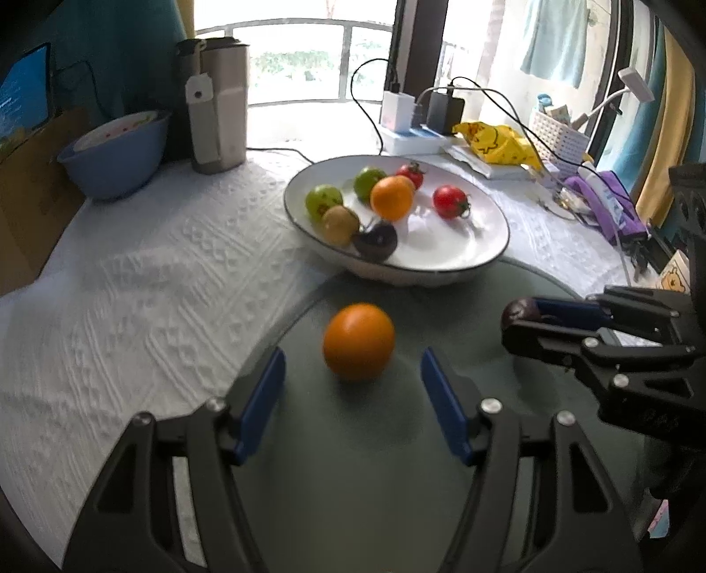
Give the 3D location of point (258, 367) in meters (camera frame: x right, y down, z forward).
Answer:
(-0.037, 0.033, 0.100)

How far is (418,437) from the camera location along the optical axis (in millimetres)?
111

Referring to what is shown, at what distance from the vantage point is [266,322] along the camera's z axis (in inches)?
5.88

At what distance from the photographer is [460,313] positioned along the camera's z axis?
6.42 inches

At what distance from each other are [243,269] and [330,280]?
61 mm

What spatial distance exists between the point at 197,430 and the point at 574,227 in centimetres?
42.6

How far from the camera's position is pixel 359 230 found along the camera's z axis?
17.1 cm

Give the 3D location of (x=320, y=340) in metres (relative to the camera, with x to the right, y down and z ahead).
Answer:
(-0.017, 0.030, 0.143)

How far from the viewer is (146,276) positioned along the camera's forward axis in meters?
0.158

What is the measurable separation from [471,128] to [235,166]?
32.5cm

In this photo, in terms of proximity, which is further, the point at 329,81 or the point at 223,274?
the point at 329,81

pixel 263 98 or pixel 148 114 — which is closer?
pixel 148 114

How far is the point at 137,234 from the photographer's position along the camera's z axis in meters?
0.187

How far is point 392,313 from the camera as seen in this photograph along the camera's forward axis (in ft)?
0.521

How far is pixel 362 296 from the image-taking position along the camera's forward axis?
0.543 feet

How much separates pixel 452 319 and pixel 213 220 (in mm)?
205

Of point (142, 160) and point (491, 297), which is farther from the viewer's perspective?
point (142, 160)

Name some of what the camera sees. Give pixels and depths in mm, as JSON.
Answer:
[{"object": "round grey-green mat", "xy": [353, 485], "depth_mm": 94}, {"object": "orange", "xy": [358, 342], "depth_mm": 112}, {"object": "cherry", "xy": [521, 311], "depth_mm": 125}]
